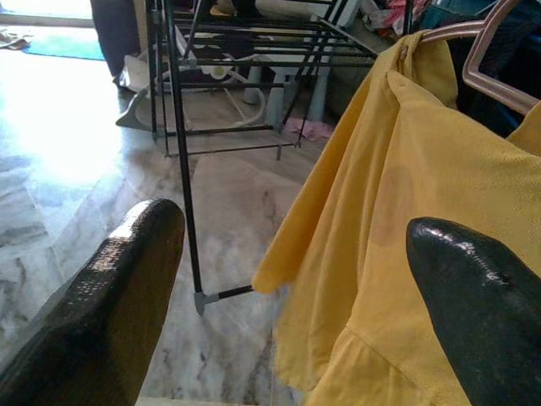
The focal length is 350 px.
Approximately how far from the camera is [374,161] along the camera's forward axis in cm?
29.7

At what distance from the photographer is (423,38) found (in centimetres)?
28.0

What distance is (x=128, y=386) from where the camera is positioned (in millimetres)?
68

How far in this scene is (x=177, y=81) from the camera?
0.62 meters

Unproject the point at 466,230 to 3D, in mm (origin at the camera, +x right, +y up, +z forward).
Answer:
(48, -7, 83)

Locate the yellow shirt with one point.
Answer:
(406, 194)

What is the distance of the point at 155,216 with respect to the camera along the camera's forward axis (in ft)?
0.28

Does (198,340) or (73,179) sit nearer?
(198,340)

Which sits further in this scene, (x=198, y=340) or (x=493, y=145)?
(x=198, y=340)

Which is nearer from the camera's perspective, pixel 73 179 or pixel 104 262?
pixel 104 262

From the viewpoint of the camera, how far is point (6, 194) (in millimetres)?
937

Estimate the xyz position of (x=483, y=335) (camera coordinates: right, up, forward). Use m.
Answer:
(0.041, -0.026, 0.066)

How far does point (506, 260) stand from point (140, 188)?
3.510ft

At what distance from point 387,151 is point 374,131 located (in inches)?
1.10

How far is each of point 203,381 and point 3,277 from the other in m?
0.52

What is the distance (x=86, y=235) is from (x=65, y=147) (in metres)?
0.41

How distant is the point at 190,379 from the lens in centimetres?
67.7

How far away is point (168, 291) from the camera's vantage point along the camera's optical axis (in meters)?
0.09
